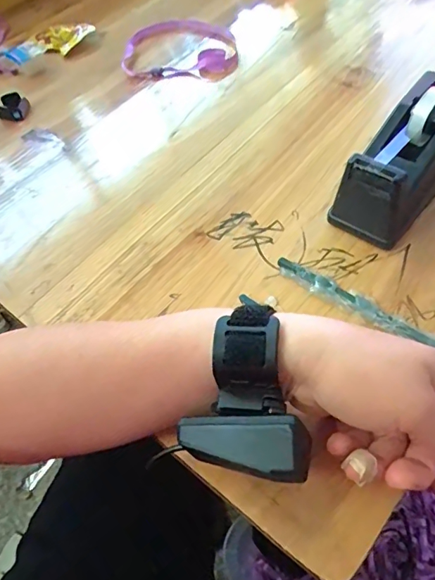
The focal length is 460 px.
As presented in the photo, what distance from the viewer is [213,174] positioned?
17.75 inches

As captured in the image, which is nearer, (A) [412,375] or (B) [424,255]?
(A) [412,375]

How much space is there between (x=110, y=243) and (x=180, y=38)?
374mm

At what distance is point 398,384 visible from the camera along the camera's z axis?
0.224 metres

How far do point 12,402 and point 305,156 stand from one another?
342mm

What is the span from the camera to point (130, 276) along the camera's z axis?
38.8 centimetres

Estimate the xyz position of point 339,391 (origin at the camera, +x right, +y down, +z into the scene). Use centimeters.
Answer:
(6.1, 5.1, 22.8)

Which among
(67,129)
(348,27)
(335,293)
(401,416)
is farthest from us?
(348,27)

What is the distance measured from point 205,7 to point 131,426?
0.653m

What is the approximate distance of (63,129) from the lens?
54.1cm

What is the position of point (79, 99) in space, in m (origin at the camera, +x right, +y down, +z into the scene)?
(-0.172, -0.236, 0.566)

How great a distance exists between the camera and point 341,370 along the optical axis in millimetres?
228

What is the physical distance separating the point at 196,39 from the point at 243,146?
24.1cm

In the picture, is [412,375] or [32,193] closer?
[412,375]

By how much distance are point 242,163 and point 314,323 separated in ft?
0.854

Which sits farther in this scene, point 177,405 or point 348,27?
point 348,27

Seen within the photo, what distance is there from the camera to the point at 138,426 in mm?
282

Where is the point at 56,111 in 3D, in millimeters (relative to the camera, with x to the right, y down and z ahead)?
(-198, -220, 562)

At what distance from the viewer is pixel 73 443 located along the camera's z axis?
0.286 m

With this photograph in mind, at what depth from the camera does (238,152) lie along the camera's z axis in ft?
1.544

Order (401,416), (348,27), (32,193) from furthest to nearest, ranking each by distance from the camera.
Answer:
(348,27) → (32,193) → (401,416)

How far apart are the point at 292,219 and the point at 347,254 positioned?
59mm

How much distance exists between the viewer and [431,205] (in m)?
0.398
